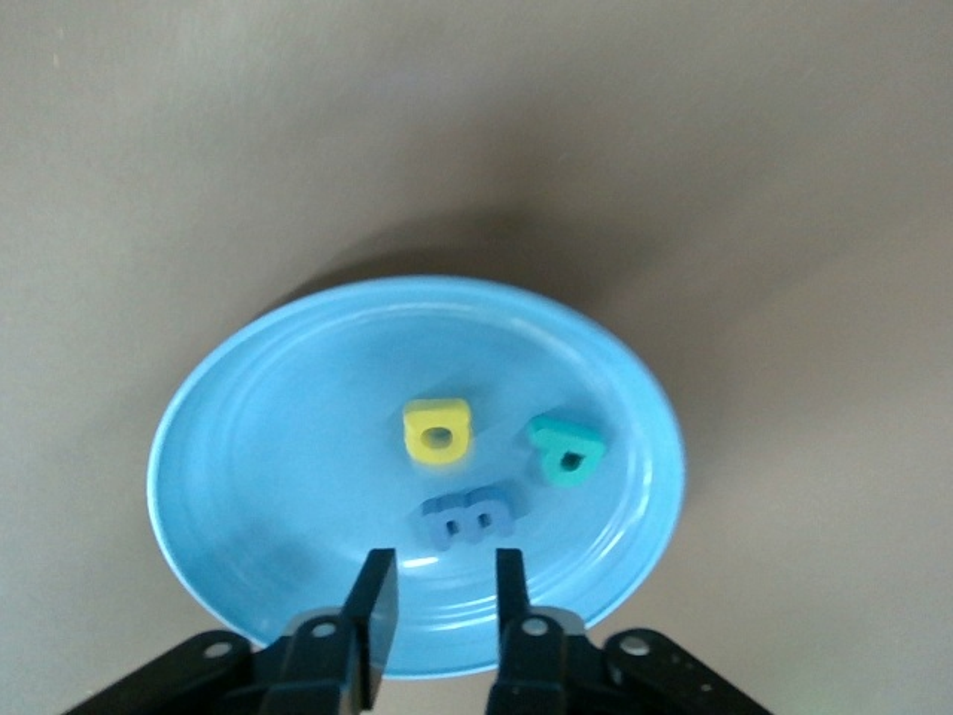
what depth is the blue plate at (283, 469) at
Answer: About 22 centimeters from the camera.
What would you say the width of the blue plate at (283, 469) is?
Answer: Just about 19 centimeters.
